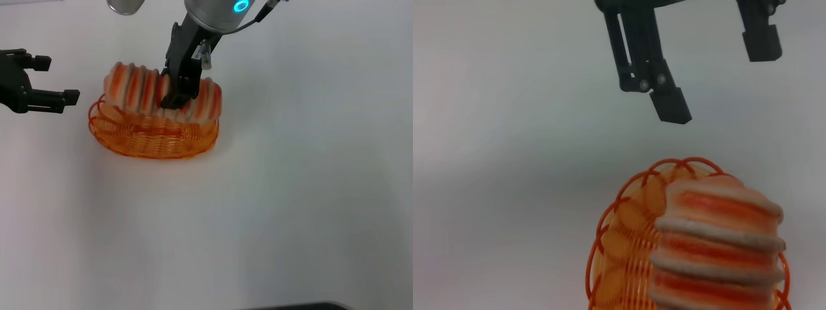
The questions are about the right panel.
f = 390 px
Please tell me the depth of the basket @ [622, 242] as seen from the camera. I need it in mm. about 267 mm
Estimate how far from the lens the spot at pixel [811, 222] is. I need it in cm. about 31.6 cm
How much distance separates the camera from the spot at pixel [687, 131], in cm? about 33.6 cm
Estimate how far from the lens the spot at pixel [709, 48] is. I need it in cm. about 37.1 cm
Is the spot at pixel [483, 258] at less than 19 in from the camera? yes
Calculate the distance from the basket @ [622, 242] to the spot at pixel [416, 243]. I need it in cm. about 14.8 cm
